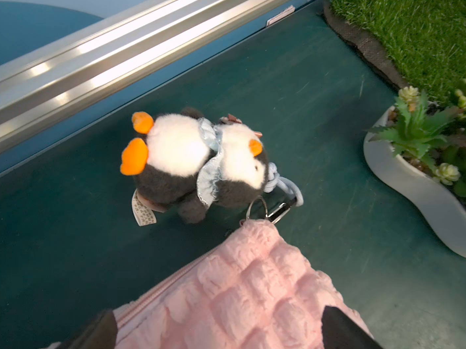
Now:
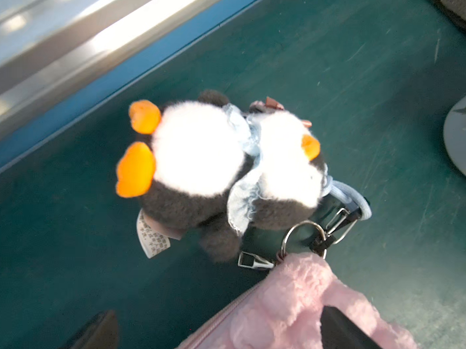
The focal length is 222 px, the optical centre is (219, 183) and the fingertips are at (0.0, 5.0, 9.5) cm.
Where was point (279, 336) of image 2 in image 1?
[235, 277]
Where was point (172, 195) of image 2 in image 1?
[159, 174]
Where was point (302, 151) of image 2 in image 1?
[249, 149]
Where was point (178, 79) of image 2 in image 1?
[167, 100]
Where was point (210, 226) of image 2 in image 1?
[185, 199]
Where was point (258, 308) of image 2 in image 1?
[220, 257]
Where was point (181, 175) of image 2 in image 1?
[166, 161]
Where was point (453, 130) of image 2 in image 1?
[366, 144]
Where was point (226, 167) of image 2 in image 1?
[196, 157]
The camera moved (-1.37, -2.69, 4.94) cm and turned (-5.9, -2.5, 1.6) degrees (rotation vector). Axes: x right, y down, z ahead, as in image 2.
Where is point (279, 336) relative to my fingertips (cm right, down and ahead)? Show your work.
In image 1: (235, 277)
Lens distortion: small
Corrected for the turn = (235, 277) rotated by (5.9, 2.5, -1.6) degrees = (246, 251)
Disparity in y = 251 - 336 = -85 px
Pixels from centre = 251 - 183 = 68 px
Depth = (focal length · move down - pixels from centre · move ahead) / disparity = (222 · (-2.69) - 68 · 4.94) / (-85) = (-597.18 - 335.92) / (-85) = -933.1 / (-85) = 11.0 cm
Right of the camera ≈ 3.0 cm
Down from the camera ≈ 7.1 cm
From the fingertips = (right, down, depth) - fingertips = (3.0, 7.1, 11.0) - (0.0, 5.0, 9.5) = (3.0, 2.1, 1.5) cm
Between the fingers? no
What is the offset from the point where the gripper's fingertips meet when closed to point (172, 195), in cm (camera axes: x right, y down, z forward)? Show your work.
In image 1: (159, 174)
Lens distortion: small
Corrected for the turn = (159, 174) rotated by (5.9, 2.5, -1.6) degrees = (168, 153)
Disparity in y = 153 - 195 = -42 px
Pixels from centre = 153 - 183 = -30 px
Depth = (focal length · move down - pixels from centre · move ahead) / disparity = (222 · (-2.69) - (-30) · 4.94) / (-42) = (-597.18 - (-148.2)) / (-42) = -448.98 / (-42) = 10.7 cm
Right of the camera = (x - centre x) · depth / focal length = (172 - 219) · 10.7 / 222 = -2.3 cm
Down from the camera = (y - centre y) · depth / focal length = (195 - 183) · 10.7 / 222 = 0.6 cm
From the fingertips = (right, down, depth) - fingertips = (-2.3, 0.6, 10.7) - (0.0, 5.0, 9.5) = (-2.3, -4.4, 1.2) cm
Between the fingers? no
